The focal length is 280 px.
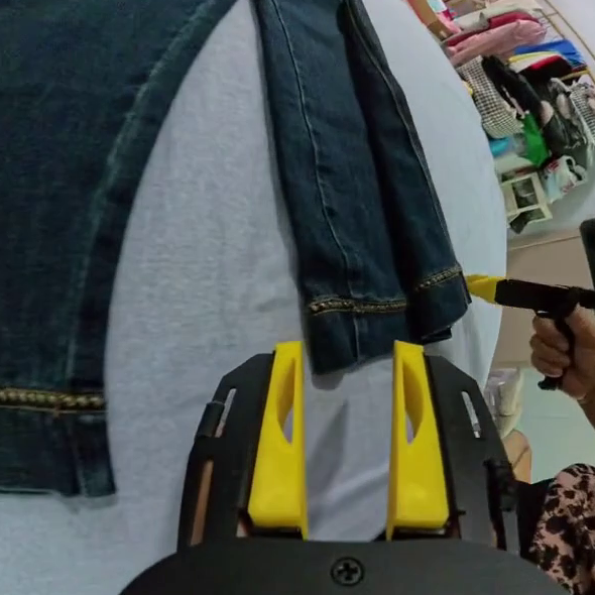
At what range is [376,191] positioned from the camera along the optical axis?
0.253m

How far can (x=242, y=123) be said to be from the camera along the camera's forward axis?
0.194 m

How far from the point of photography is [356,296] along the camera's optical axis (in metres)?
0.208

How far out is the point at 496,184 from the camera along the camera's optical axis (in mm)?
557

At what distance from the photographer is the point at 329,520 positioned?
171 millimetres

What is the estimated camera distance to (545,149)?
46.36 inches

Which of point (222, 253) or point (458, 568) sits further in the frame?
point (222, 253)

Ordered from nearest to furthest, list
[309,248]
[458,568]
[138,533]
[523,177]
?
[458,568], [138,533], [309,248], [523,177]

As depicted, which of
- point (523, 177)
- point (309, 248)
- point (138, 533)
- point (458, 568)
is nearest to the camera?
point (458, 568)

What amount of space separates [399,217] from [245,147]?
147mm

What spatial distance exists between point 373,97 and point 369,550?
352 millimetres

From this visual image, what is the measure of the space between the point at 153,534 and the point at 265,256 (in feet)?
0.591

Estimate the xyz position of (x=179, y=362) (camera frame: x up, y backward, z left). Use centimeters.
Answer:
(-3.3, -14.7, 6.5)

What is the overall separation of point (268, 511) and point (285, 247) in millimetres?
164

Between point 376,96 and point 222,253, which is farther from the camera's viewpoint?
point 376,96

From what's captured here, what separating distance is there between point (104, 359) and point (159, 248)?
0.064m

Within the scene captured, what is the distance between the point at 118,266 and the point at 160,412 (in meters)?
0.079

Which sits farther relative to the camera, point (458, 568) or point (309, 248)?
point (309, 248)

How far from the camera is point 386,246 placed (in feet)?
0.817

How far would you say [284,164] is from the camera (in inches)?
7.89

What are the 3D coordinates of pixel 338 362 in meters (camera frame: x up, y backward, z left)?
(-0.044, -0.190, -0.028)

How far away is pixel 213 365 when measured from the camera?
157mm

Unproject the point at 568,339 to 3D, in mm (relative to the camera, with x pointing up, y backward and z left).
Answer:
(-29, -199, -269)
